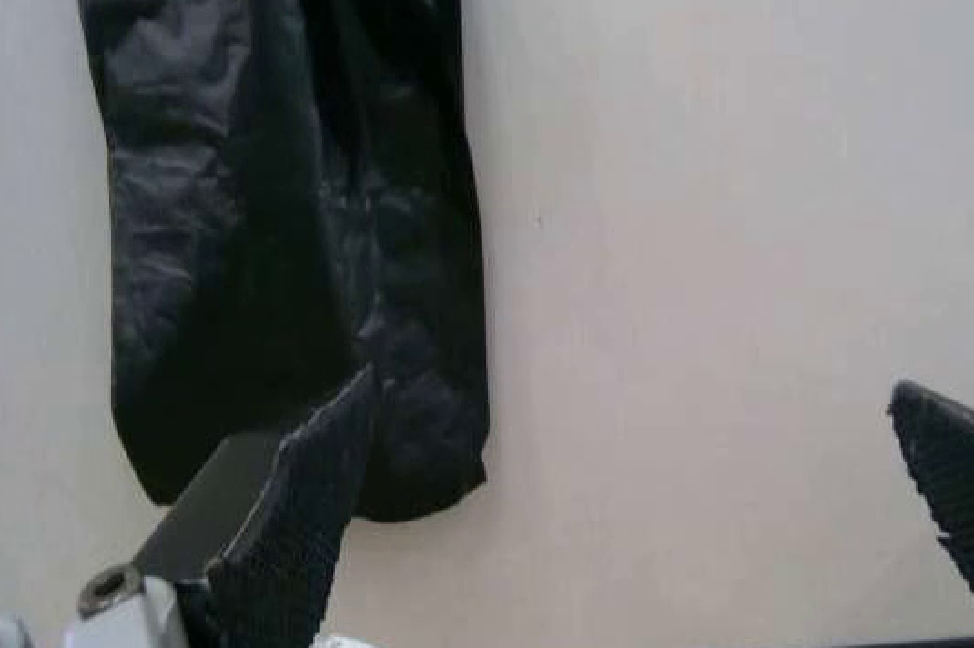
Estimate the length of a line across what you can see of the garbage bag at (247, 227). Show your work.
True span ≈ 30.2 cm
Edge pixels: (113, 239), (476, 209)
Span in pixels = √((476 - 113)² + (239 - 209)²) = 364 px
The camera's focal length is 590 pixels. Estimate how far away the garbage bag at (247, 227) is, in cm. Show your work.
Distance from the camera = focal length · true span / span in pixels = 590 · 30.2 / 364 = 49.0 cm
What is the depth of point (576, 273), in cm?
56.3
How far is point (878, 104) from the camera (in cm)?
52.6
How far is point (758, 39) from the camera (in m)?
0.511
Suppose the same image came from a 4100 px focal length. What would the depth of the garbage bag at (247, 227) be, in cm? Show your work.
Distance from the camera = focal length · true span / span in pixels = 4100 · 30.2 / 364 = 340.2 cm
